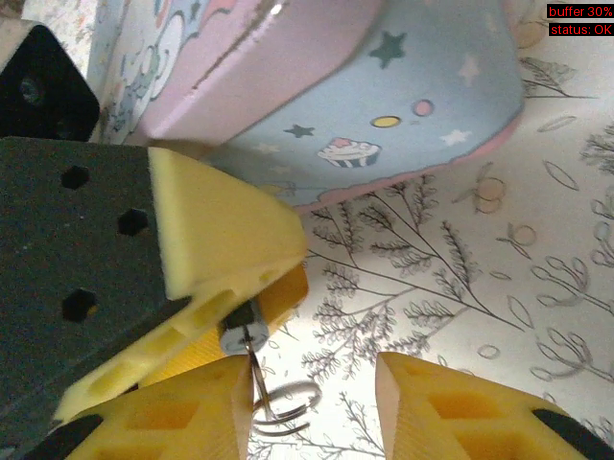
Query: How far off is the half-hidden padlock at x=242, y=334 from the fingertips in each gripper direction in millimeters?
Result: left: 19 mm, up: 7 mm and forward: 7 mm
